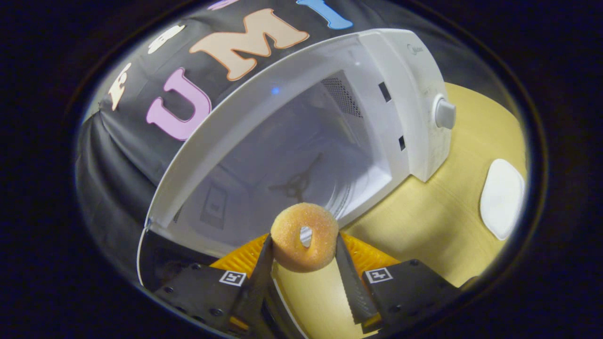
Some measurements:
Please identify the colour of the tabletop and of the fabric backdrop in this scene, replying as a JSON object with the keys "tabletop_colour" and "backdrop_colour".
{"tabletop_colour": "yellow", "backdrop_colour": "black"}
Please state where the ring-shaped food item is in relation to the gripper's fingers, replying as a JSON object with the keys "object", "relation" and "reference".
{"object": "ring-shaped food item", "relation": "held between", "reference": "gripper fingers"}
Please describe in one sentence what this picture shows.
A gripper holds a ring-shaped bread or doughnut in front of an open white microwave, with colourful letters on the dark backdrop behind it.
Find the depth of the table at (424,221). In millimetres, please. Leave out the unit.
160
